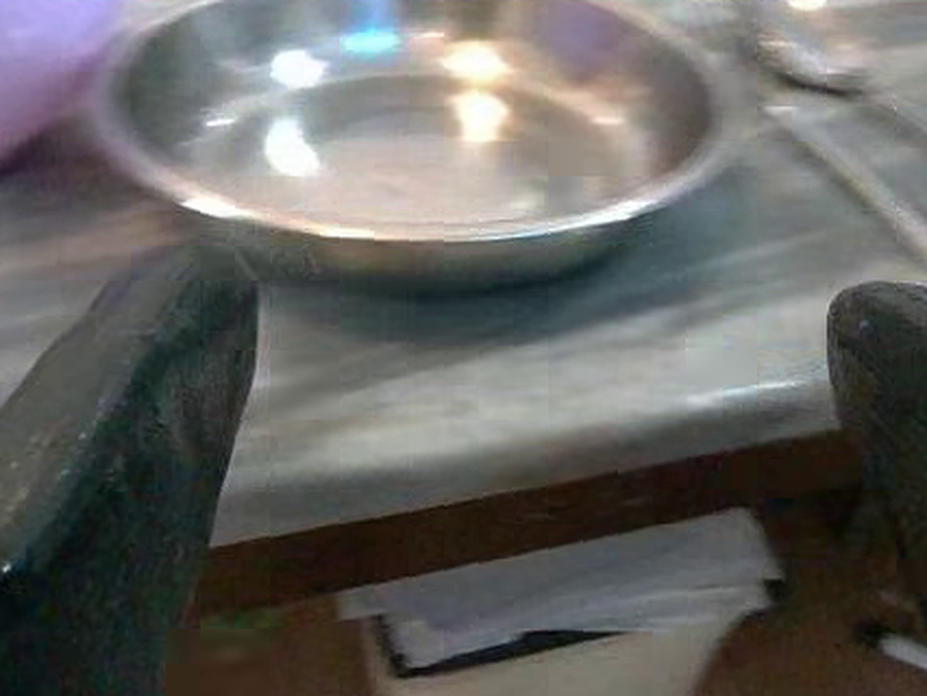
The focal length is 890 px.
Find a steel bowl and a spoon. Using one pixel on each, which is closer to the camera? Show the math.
Steel bowl: pixel (462, 131), depth ≈ 24.9 cm
Spoon: pixel (795, 33), depth ≈ 32.6 cm
Comparison: 24.9 < 32.6
Answer: steel bowl
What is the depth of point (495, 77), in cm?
26.1
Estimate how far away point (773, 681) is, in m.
0.870
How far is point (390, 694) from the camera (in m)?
0.659
